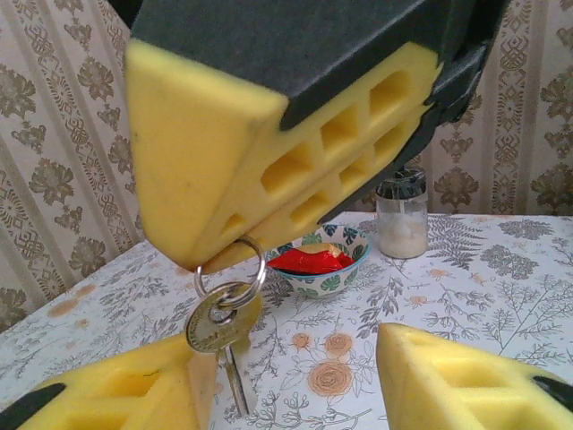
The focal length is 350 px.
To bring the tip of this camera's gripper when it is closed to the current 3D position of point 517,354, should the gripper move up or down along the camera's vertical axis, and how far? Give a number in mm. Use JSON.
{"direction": "down", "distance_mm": 86}

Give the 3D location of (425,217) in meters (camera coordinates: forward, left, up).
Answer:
(0.452, -0.177, -0.002)

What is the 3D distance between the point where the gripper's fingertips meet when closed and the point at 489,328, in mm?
311

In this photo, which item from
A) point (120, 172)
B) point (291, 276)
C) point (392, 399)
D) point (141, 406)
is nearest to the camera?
point (141, 406)

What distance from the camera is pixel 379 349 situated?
91 millimetres

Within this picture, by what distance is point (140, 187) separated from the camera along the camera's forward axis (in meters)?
0.068

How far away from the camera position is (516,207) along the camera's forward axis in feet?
1.829

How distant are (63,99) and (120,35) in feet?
0.591

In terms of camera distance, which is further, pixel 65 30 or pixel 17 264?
pixel 65 30

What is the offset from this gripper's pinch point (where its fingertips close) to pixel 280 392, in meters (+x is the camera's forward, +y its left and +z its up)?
(0.212, 0.010, -0.122)

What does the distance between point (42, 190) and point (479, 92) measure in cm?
67.0

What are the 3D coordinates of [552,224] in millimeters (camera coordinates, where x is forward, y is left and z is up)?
(471, -359, -12)

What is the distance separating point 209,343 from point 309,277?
0.971 ft

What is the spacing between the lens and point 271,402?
298 millimetres

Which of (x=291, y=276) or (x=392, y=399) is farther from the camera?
(x=291, y=276)

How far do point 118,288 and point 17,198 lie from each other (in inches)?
7.56

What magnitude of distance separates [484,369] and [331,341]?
0.975ft

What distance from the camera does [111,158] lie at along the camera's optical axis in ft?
2.067

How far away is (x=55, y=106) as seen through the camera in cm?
54.1

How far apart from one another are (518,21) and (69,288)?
2.517 ft

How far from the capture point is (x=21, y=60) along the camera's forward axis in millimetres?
497

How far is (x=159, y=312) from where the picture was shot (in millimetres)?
449

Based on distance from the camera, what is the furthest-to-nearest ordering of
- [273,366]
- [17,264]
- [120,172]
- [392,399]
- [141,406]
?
[120,172] → [17,264] → [273,366] → [392,399] → [141,406]

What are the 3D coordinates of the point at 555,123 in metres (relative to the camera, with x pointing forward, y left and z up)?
(0.485, -0.374, 0.130)

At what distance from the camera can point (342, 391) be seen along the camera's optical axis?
29.7 cm

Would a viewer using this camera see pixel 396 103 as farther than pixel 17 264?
No

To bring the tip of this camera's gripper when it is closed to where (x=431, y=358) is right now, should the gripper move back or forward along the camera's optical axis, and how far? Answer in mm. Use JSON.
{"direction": "back", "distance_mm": 22}
